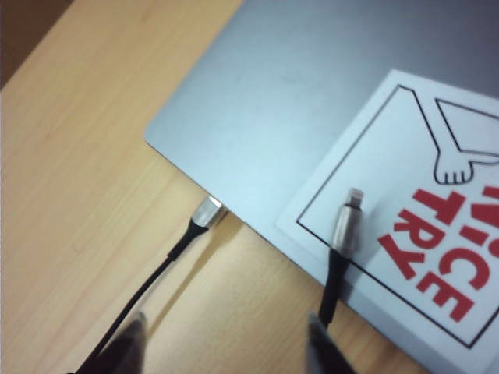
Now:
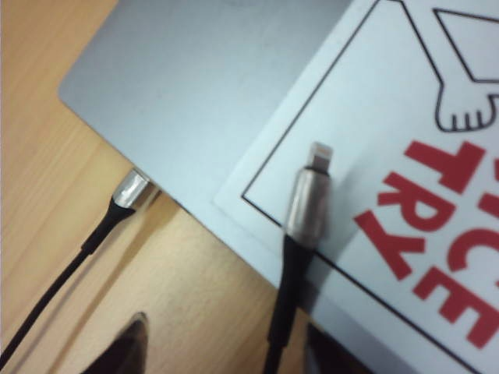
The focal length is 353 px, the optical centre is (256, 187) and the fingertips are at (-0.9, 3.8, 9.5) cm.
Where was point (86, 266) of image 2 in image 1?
[167, 270]
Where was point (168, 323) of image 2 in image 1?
[235, 313]
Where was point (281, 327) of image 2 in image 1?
[327, 310]
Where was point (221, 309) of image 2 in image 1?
[276, 303]
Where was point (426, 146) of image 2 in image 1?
[427, 192]
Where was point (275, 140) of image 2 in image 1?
[321, 183]
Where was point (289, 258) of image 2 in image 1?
[333, 265]
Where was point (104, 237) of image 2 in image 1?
[183, 248]
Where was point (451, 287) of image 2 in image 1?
[441, 285]
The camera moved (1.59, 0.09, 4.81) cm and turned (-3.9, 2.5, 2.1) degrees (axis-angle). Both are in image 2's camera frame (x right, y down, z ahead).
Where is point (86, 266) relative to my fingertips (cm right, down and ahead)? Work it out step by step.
Same point in image 1: (167, 270)
Lens distortion: small
Without the rotation = (167, 270) rotated by (3.9, -2.5, -2.1) degrees = (154, 249)
Disparity in x = 154 − 86 = 68 px
Pixels from centre = 154 − 256 = -102 px
Depth = (focal length × move right − pixels from centre × move ahead) ÷ disparity = (353 × 1.59 − (-102) × 4.81) ÷ 68 = (561.27 − (-490.62)) ÷ 68 = 1051.89 ÷ 68 = 15.5 cm
Right of the camera = (x − centre x) × depth ÷ focal length = (86 − 256) × 15.5 ÷ 353 = -7.5 cm
Down from the camera = (y − centre y) × depth ÷ focal length = (266 − 187) × 15.5 ÷ 353 = 3.5 cm
From the fingertips = (right, down, depth) − fingertips = (-7.5, 3.5, 15.5) − (-0.9, 3.8, 9.5) = (-6.6, -0.3, 6.0) cm
Would the fingertips close on that exact spot? no
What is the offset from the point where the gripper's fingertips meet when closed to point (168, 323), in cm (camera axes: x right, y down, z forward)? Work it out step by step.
Same point in image 1: (235, 313)
Lens distortion: small
Without the rotation = (235, 313) rotated by (3.9, -2.5, -2.1) degrees = (224, 288)
Disparity in x = 224 − 168 = 56 px
Pixels from centre = 224 − 256 = -32 px
Depth = (focal length × move right − pixels from centre × move ahead) ÷ disparity = (353 × 1.59 − (-32) × 4.81) ÷ 56 = (561.27 − (-153.92)) ÷ 56 = 715.19 ÷ 56 = 12.8 cm
Right of the camera = (x − centre x) × depth ÷ focal length = (168 − 256) × 12.8 ÷ 353 = -3.2 cm
Down from the camera = (y − centre y) × depth ÷ focal length = (323 − 187) × 12.8 ÷ 353 = 4.9 cm
From the fingertips = (right, down, depth) − fingertips = (-3.2, 4.9, 12.8) − (-0.9, 3.8, 9.5) = (-2.3, 1.1, 3.3) cm
Would the fingertips close on that exact spot? no
